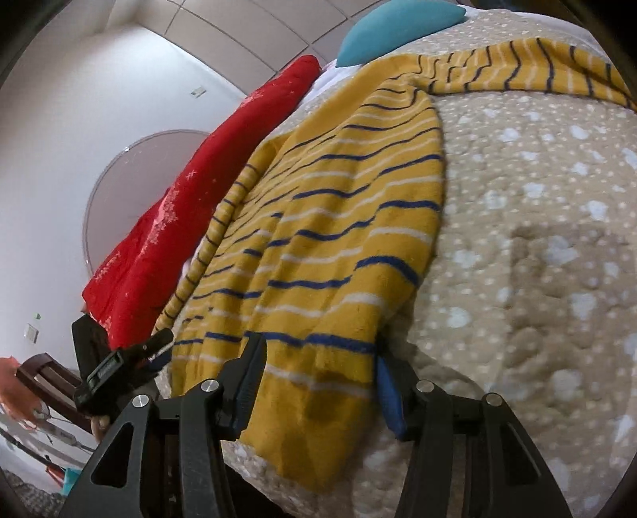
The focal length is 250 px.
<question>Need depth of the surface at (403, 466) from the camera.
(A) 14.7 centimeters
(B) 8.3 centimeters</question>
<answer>(B) 8.3 centimeters</answer>
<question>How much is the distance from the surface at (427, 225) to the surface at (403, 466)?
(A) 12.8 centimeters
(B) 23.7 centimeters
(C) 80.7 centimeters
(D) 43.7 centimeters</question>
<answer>(A) 12.8 centimeters</answer>
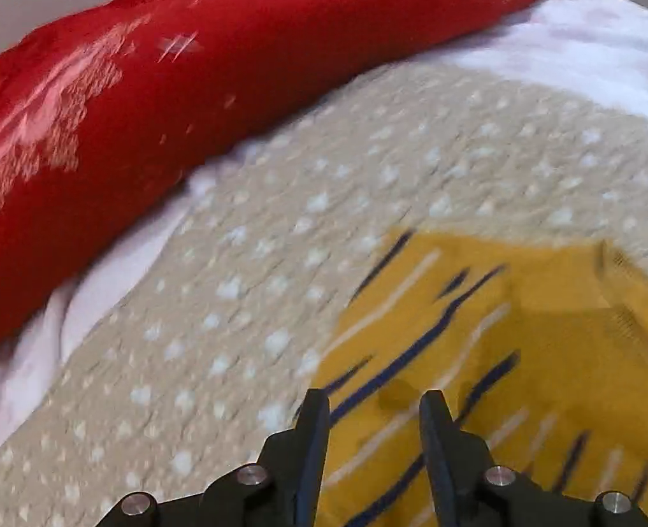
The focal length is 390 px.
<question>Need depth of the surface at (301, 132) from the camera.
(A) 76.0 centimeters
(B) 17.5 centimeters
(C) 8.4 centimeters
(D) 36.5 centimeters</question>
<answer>(D) 36.5 centimeters</answer>
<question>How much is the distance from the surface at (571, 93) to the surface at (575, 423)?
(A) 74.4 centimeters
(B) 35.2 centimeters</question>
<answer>(B) 35.2 centimeters</answer>
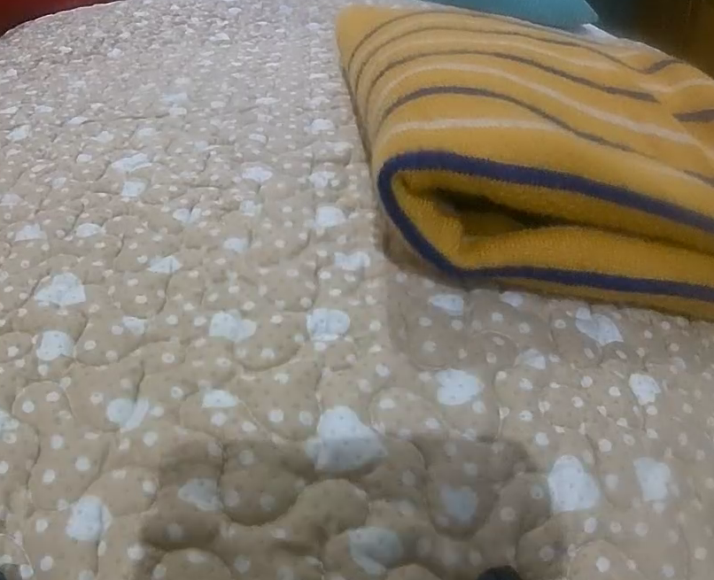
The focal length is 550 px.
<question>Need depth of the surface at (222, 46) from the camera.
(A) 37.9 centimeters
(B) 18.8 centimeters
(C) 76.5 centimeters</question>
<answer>(A) 37.9 centimeters</answer>
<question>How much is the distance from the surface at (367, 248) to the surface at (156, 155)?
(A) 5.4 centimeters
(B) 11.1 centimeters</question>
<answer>(B) 11.1 centimeters</answer>
